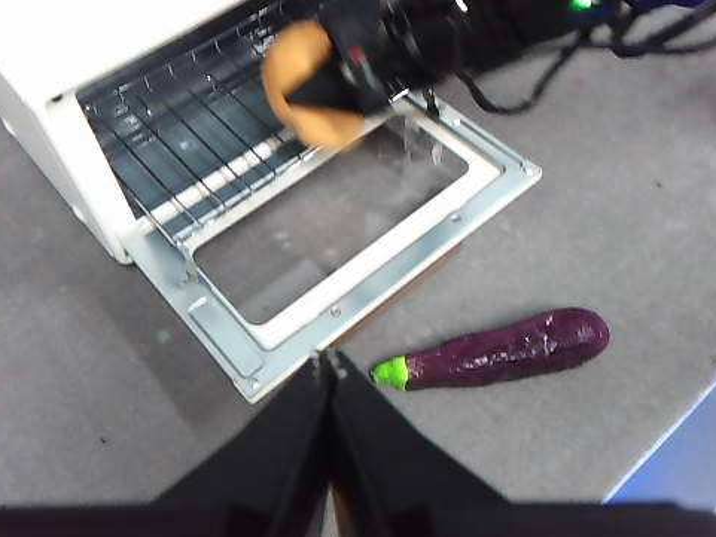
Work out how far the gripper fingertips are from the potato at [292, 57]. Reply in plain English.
36.7 cm in a straight line.

